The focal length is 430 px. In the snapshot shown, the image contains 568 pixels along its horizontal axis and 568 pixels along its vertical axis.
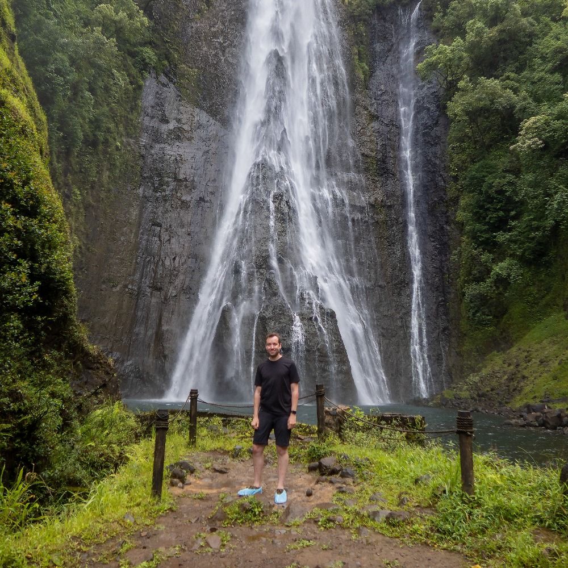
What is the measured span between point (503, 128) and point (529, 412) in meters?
15.2

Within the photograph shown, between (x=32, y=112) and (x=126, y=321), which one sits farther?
(x=126, y=321)

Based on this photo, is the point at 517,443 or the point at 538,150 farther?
the point at 538,150

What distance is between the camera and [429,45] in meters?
27.7

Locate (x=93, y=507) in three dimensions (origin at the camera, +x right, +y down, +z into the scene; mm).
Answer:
(-1972, 2313, 4422)

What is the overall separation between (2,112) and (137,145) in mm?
15113

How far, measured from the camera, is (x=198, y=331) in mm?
19859

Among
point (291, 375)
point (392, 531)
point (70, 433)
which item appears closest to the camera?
point (392, 531)

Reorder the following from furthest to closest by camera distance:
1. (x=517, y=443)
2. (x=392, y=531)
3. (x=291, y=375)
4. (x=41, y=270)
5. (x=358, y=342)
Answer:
(x=358, y=342) → (x=517, y=443) → (x=41, y=270) → (x=291, y=375) → (x=392, y=531)

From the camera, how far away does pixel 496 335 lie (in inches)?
754

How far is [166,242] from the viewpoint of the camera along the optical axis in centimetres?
2212

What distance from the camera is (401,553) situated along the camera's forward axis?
11.6ft

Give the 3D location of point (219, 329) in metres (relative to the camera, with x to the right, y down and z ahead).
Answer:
(-2.83, 2.01, 18.77)

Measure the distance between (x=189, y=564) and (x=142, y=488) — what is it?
66.7 inches

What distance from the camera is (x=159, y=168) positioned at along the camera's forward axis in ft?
77.2

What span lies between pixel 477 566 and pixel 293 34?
106 ft

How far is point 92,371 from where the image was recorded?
1002 centimetres

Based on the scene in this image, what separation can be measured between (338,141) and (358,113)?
115 inches

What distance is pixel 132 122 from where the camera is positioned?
2375 centimetres

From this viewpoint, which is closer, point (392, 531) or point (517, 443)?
point (392, 531)

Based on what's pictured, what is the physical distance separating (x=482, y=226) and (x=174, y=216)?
51.2 feet

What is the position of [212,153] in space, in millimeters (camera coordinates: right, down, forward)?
(-4225, -7665, 25125)

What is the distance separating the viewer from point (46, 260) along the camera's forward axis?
8.23m
